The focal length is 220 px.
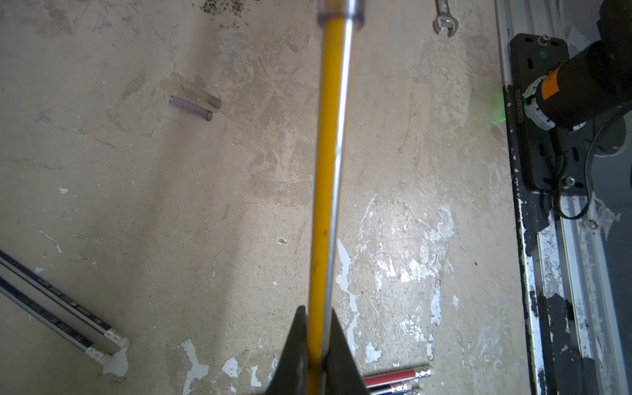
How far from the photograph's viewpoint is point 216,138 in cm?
24.4

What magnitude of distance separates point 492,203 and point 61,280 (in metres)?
0.439

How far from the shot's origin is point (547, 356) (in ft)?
0.703

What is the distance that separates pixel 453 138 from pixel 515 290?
164mm

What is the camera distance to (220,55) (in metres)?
0.268

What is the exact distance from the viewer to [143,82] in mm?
254

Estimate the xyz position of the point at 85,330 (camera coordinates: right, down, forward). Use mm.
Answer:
(-204, 113, 196)

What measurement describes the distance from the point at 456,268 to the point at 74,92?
45.1 centimetres

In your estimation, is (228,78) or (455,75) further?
(455,75)

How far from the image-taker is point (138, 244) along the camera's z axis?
21.5 cm

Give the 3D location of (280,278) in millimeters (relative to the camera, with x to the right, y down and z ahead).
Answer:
(-33, 76, 216)

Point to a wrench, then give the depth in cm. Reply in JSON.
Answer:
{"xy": [444, 20], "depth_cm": 29.5}

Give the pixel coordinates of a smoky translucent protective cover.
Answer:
(339, 12)

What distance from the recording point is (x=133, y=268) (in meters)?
0.210

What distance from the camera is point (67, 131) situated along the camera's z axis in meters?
0.236

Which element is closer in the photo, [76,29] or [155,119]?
[155,119]

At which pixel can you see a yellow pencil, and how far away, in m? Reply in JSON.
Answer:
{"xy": [330, 171], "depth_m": 0.055}

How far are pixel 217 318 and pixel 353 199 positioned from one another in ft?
0.558

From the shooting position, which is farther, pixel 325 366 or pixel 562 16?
pixel 562 16

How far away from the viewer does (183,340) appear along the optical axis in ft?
0.655
